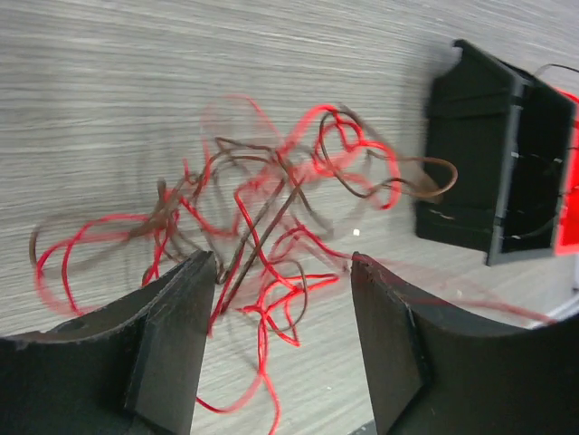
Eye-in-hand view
left shift needed to align gripper with the black bin at [499, 122]?
No
left shift needed to align gripper with the red plastic bin at [562, 248]?
No
Distance the end effector must still advance to come level with the black bin at [499, 122]? Use a full sentence.
The fingertips would come level with the black bin at [499, 122] after a forward move of 13.9 cm.
How far is the red plastic bin at [562, 248] beyond where the jaws currently end, along the gripper axis? Use a full sentence.
Projected onto the approach axis, the distance from the fingertips to the red plastic bin at [562, 248] comes to 11.6 cm.
